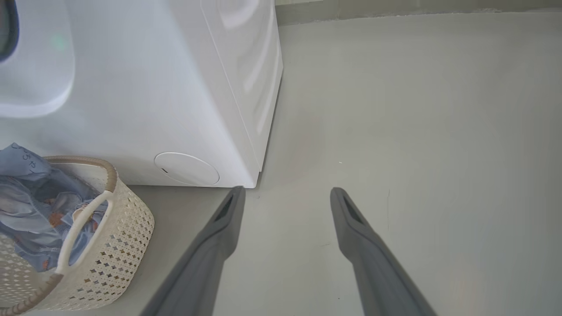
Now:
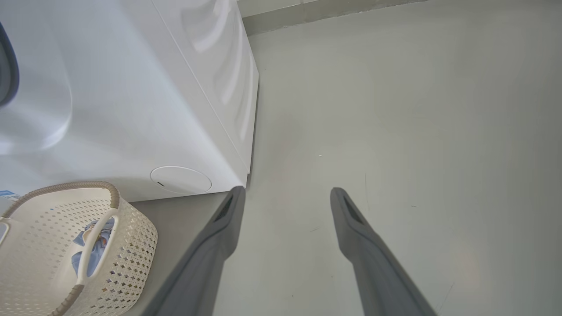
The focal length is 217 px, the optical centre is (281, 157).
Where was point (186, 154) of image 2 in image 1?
[196, 142]
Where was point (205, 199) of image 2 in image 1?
[209, 193]
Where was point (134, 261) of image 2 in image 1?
[124, 252]
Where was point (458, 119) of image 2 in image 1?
[498, 144]
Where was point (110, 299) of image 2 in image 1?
[93, 291]
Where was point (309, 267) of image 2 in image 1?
[316, 288]
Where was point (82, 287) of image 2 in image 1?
[61, 276]
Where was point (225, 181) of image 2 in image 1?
[235, 176]
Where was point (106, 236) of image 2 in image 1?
[97, 219]
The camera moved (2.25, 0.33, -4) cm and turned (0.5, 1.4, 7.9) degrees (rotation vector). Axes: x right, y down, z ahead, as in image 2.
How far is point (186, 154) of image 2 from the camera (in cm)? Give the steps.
Same point in image 1: (196, 142)
Lens distortion: small
Corrected for the turn = (196, 142) rotated by (-0.5, -1.4, -7.9) degrees = (189, 156)
Disparity in x = 189 - 186 = 3 px, too small to triangulate
Estimated depth ~ 33.2 cm
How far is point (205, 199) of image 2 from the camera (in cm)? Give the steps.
Same point in image 1: (209, 193)
Lens distortion: small
Corrected for the turn = (209, 193) rotated by (-0.5, -1.4, -7.9) degrees = (209, 205)
Disparity in y = 205 - 199 = 6 px, too small to triangulate
Estimated depth ~ 45.8 cm
